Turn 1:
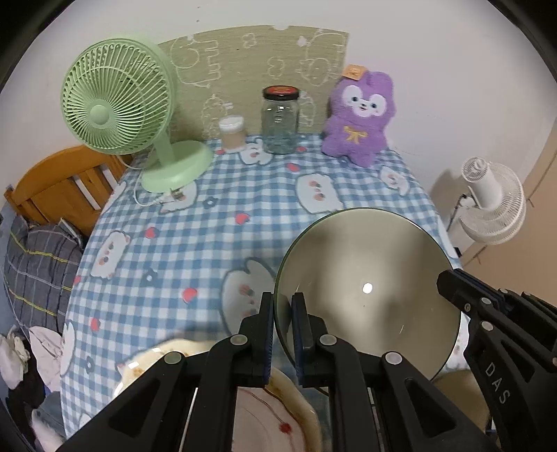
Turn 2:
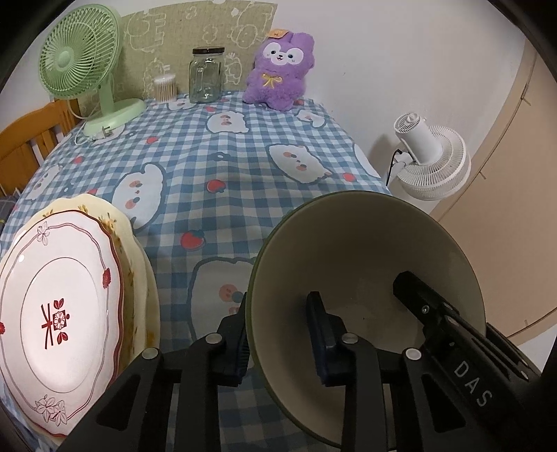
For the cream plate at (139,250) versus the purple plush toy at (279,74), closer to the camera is the cream plate.
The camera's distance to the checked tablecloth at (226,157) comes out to 27.4 cm.
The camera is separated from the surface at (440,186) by 46.6 cm.
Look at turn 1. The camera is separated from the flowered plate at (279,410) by 14.1 cm.
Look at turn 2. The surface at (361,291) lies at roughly 13.7 cm from the camera.
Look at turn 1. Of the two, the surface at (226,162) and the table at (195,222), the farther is the surface at (226,162).
